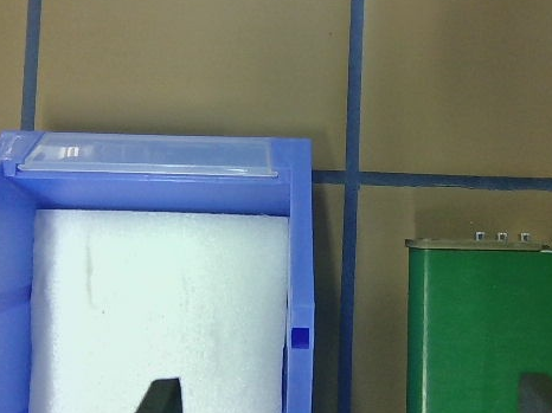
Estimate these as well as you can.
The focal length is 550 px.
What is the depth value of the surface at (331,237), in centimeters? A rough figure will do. 41 centimeters
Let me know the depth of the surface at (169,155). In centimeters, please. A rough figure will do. 35 centimeters
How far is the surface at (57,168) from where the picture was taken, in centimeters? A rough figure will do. 34 centimeters
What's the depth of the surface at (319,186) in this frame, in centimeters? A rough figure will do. 41 centimeters
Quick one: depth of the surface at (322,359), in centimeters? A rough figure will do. 41 centimeters
